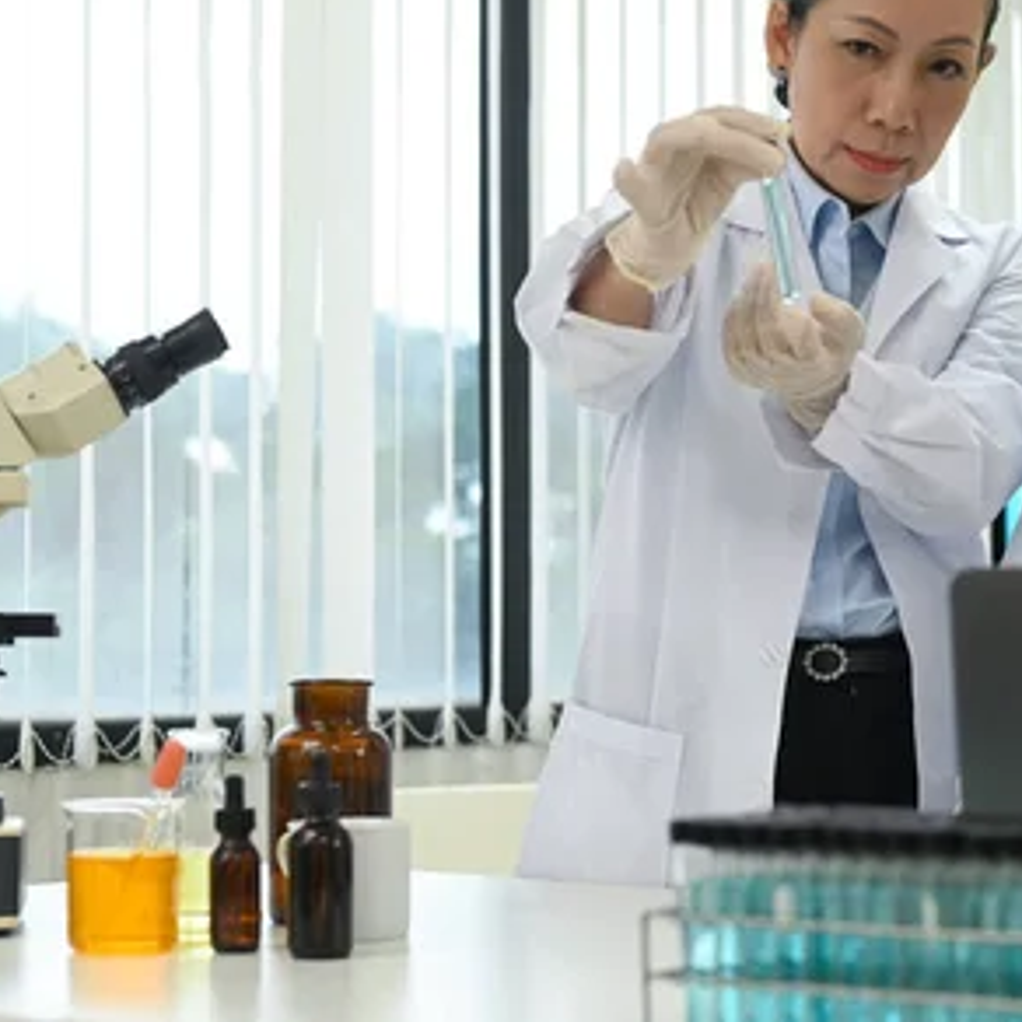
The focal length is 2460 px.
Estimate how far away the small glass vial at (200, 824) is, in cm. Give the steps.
Edges: (197, 727), (197, 948)
Physical size ≈ 14.0 cm
Apparent size = 948 - 727 = 221 px
Distance from the camera = focal length * physical size / apparent size = 2460 * 14.0 / 221 = 155.8 cm
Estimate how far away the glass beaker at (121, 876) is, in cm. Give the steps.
Edges: (121, 797), (121, 956)
Physical size ≈ 9.9 cm
Apparent size = 956 - 797 = 159 px
Distance from the camera = focal length * physical size / apparent size = 2460 * 9.9 / 159 = 153.2 cm
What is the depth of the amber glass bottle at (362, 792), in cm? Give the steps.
Edges: (367, 679), (275, 922)
Physical size ≈ 17.2 cm
Apparent size = sqrt((367 - 275)^2 + (922 - 679)^2) = 260 px
Distance from the camera = focal length * physical size / apparent size = 2460 * 17.2 / 260 = 162.7 cm
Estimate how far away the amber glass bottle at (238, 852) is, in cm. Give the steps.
Edges: (235, 773), (235, 954)
Physical size ≈ 11.1 cm
Apparent size = 954 - 773 = 181 px
Distance from the camera = focal length * physical size / apparent size = 2460 * 11.1 / 181 = 150.9 cm
